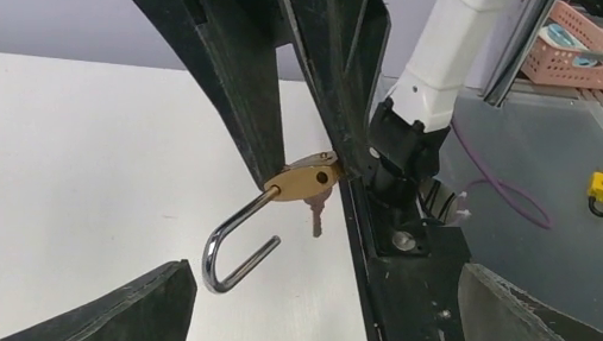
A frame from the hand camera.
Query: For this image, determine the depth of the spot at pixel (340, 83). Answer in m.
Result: 0.197 m.
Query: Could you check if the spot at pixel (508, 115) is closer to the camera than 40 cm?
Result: No.
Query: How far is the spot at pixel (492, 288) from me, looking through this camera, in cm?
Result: 11.2 cm.
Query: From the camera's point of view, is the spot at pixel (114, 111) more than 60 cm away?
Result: Yes.
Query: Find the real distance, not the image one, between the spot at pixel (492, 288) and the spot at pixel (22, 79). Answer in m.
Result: 0.775 m.
